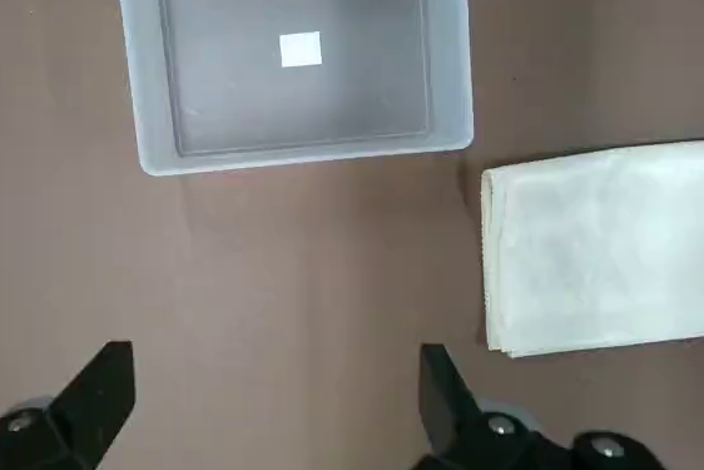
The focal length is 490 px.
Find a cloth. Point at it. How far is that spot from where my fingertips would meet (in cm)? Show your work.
Where the fingertips would meet: at (279, 351), depth ~ 15.6 cm
Cloth: at (594, 236), depth ~ 57.9 cm
Ahead = object depth - fingertip depth = 57.9 - 15.6 = 42.3 cm
Right of the fingertips ~ 35.5 cm
Down from the fingertips ~ 0.1 cm
Distance = sqrt(ahead**2 + right**2 + down**2) = sqrt(42.3**2 + 35.5**2 + 0.1**2) = 55.2 cm
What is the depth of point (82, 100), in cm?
55.5
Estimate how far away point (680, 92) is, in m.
0.574
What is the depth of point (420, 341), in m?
0.602
